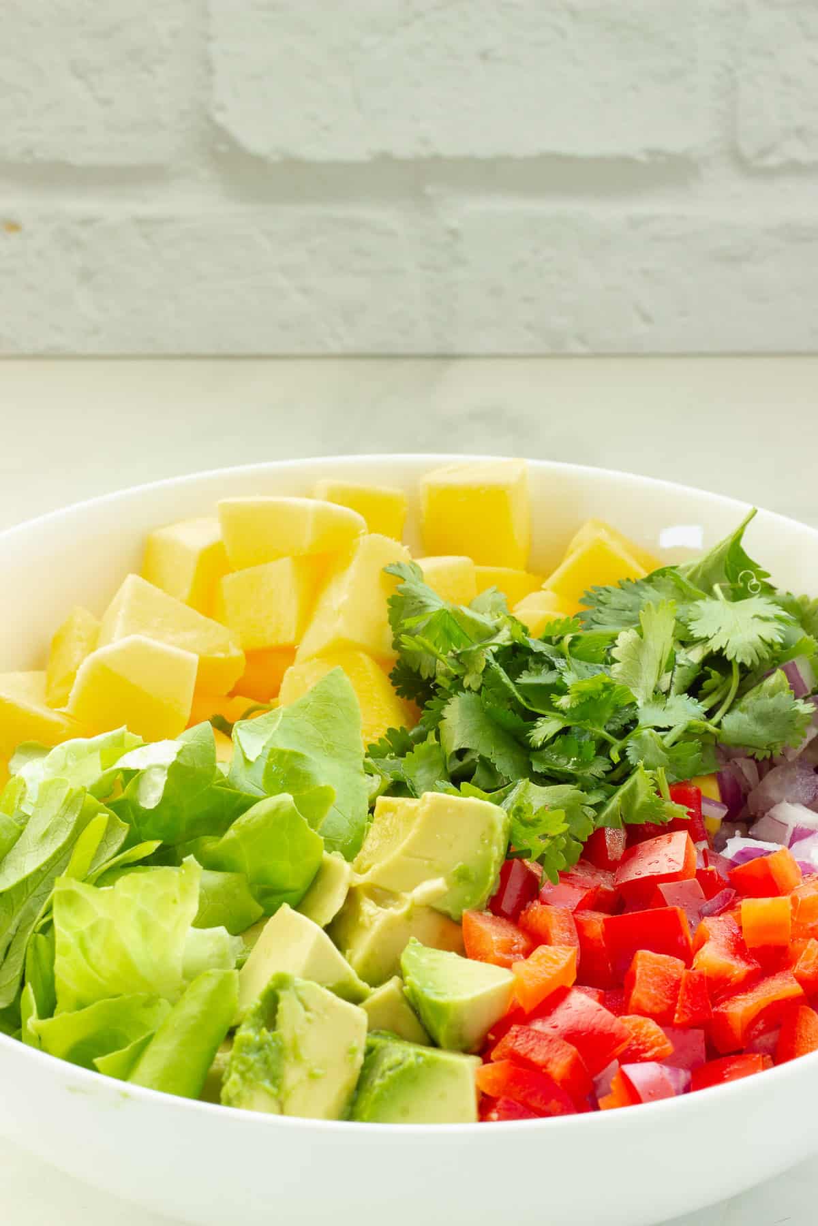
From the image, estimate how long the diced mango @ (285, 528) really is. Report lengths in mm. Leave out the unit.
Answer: 33
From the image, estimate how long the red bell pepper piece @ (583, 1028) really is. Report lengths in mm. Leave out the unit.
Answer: 16
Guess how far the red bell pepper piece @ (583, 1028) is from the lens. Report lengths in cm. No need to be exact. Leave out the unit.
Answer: 36
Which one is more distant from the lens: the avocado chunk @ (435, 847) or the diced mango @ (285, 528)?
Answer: diced mango
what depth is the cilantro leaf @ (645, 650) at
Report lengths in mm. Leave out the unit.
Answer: 450
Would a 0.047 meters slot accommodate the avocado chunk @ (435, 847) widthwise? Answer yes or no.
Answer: Yes
